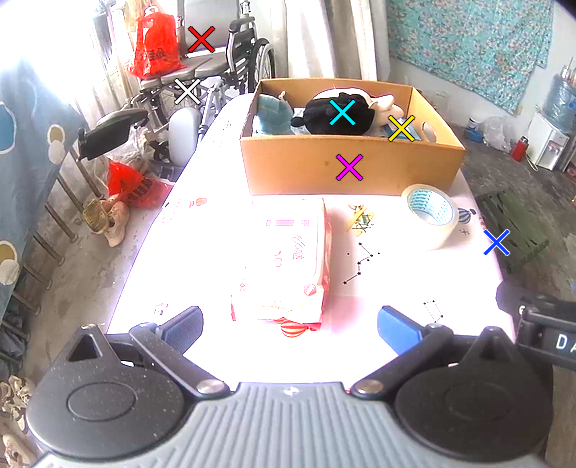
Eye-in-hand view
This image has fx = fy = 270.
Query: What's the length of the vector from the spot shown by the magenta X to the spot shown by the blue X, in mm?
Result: approx. 553 mm
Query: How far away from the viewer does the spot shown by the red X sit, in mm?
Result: approx. 1122 mm
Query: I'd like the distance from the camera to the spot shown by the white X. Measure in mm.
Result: approx. 1240 mm
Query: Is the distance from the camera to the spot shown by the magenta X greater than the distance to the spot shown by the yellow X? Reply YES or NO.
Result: NO
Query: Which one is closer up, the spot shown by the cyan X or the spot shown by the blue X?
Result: the spot shown by the cyan X
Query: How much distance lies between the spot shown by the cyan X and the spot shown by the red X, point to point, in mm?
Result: approx. 1314 mm
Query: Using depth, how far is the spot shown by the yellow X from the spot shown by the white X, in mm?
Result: approx. 1228 mm
